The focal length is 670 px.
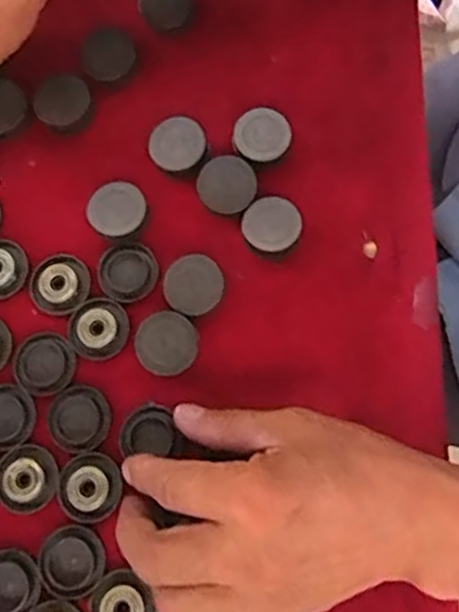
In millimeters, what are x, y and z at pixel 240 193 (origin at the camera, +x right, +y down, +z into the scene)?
(6, -63, 370)

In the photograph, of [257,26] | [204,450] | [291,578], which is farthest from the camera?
[257,26]

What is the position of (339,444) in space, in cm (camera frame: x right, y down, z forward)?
(5.0, 6.0, 31.0)

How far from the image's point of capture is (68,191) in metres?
0.392

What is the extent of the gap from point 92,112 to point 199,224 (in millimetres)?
94

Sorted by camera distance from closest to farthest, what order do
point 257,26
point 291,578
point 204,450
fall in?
point 291,578
point 204,450
point 257,26

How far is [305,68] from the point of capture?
391 millimetres

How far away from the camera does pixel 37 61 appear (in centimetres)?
40.0

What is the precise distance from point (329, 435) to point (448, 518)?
0.197 feet

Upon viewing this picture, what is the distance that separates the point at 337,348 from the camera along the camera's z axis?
37.4cm

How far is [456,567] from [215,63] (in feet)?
0.971

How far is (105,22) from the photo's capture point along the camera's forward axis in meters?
0.404

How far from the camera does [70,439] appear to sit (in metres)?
0.371

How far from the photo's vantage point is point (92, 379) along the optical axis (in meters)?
0.376

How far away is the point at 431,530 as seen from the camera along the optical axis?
0.300 m

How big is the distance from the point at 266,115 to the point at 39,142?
136mm

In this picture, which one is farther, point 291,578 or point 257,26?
point 257,26

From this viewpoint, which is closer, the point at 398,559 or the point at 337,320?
the point at 398,559

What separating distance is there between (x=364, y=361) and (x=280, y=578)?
0.396 feet

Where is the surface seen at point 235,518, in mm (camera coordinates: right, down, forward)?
(3, 86, 294)

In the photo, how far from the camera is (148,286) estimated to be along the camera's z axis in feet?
1.246

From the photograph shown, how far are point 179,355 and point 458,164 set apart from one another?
23.3 cm
